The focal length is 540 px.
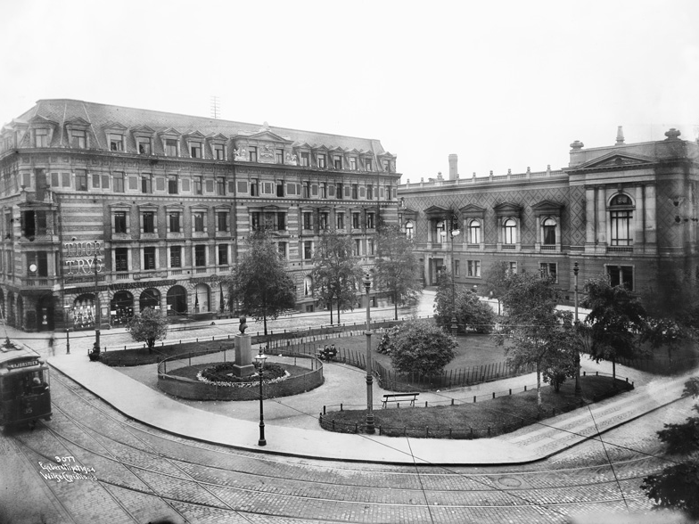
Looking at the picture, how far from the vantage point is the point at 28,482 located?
13091 millimetres

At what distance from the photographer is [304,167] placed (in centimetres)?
4149

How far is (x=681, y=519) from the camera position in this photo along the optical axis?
34.7 ft

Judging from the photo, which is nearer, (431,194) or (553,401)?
(553,401)

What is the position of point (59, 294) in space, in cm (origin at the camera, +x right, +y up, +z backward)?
(-1520, -170, -2796)

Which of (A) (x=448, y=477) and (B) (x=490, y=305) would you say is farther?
(B) (x=490, y=305)

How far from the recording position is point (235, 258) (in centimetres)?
3669

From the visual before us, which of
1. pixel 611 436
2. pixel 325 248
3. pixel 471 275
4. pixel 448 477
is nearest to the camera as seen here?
pixel 448 477

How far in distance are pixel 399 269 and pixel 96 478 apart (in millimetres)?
25956

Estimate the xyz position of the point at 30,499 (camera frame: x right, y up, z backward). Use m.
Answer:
(-7.40, -5.51, -12.39)

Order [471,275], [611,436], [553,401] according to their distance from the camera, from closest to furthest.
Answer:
[611,436] → [553,401] → [471,275]

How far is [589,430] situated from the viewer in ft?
59.2

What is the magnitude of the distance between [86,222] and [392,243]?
19.8 metres

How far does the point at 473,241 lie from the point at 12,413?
77.1 feet

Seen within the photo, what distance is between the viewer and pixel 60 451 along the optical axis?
15308 mm

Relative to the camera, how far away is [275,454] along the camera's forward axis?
15891 millimetres

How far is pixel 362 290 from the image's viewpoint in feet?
134

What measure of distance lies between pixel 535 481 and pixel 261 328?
2345cm

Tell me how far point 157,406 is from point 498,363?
16.0 metres

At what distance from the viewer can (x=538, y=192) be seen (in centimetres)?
2686

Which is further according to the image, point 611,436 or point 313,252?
point 313,252

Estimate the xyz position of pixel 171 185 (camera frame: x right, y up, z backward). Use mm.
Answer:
(-11585, 4966, -34805)

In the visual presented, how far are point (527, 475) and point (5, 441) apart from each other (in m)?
14.4
